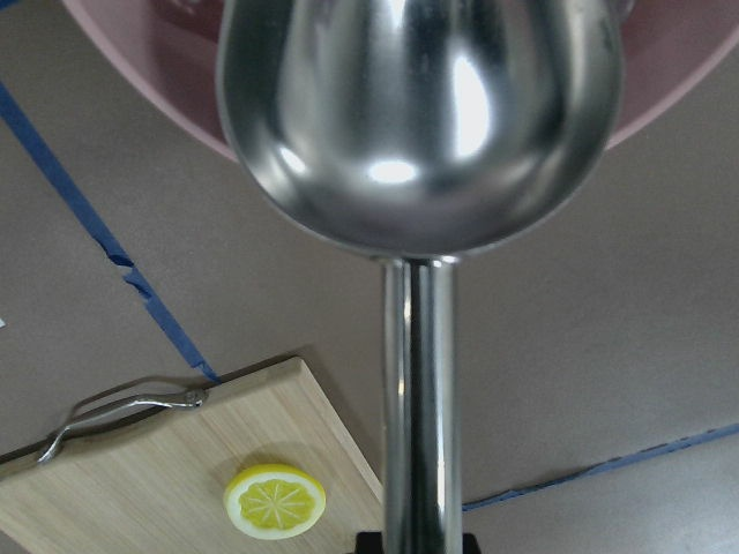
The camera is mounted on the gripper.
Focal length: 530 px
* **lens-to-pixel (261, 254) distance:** 279 mm
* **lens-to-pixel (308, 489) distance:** 329 mm
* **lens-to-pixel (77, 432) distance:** 333 mm
